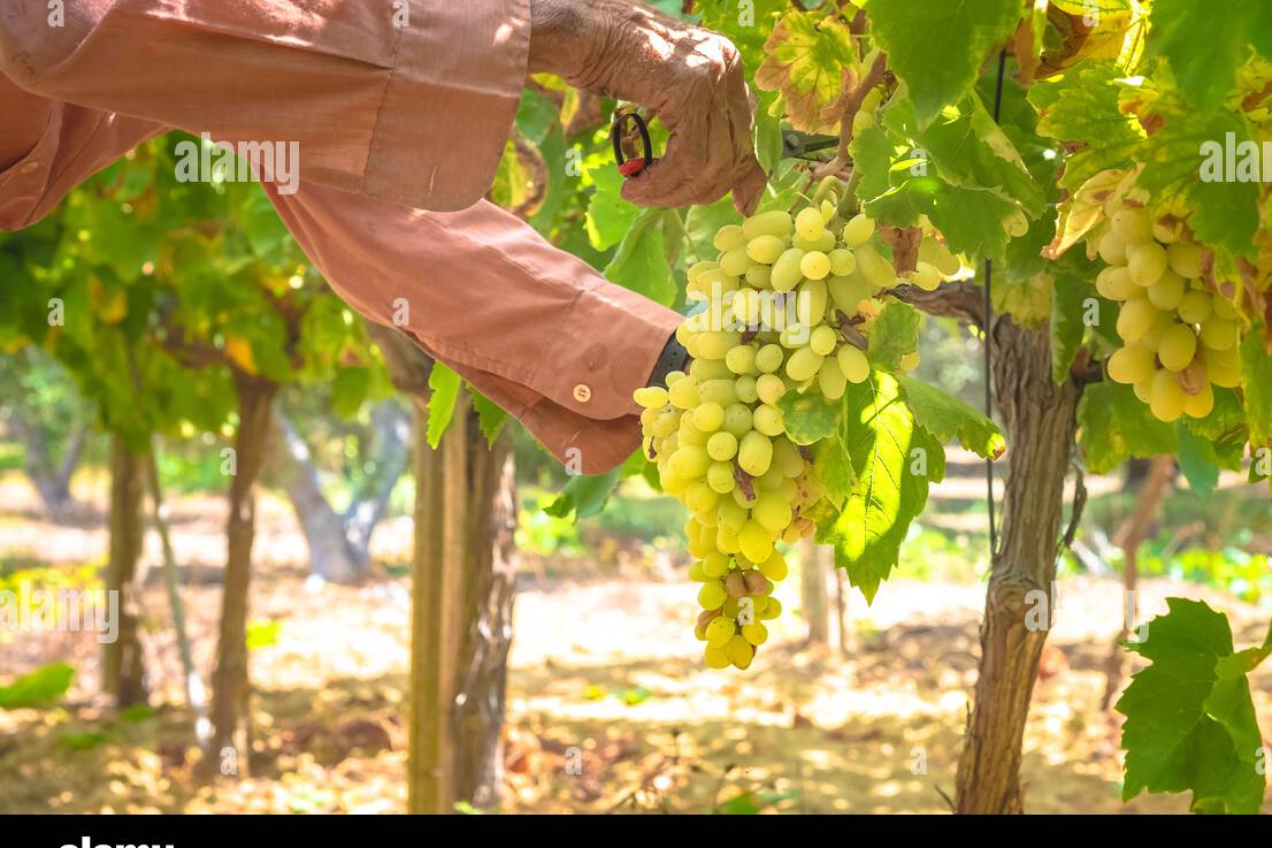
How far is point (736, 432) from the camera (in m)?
1.06
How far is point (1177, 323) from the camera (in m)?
0.98
